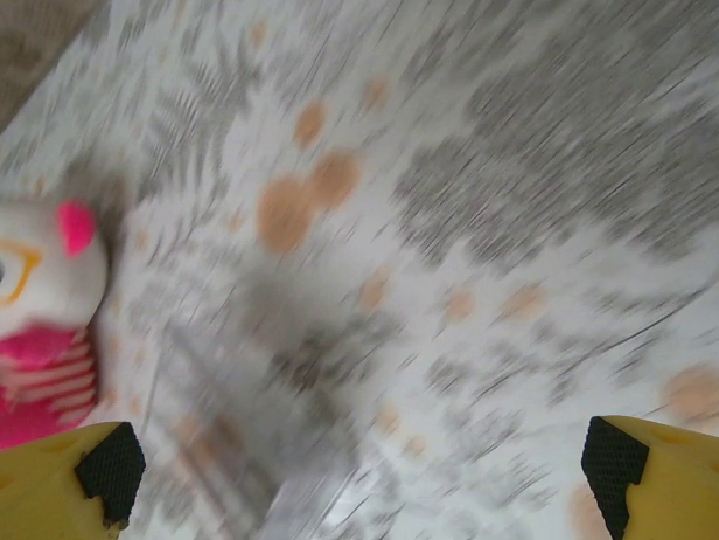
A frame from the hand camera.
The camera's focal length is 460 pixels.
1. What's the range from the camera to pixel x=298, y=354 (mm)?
Its depth is about 262mm.
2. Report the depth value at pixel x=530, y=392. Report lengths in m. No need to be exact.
Approximately 0.19m.
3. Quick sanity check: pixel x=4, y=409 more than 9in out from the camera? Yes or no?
Yes
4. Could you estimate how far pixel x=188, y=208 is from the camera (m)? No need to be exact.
Looks like 0.32m.
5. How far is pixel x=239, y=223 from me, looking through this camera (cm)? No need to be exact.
The camera is 29cm from pixel x=239, y=223.
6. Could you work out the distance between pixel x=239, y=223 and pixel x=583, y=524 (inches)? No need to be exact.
That's roughly 9in.
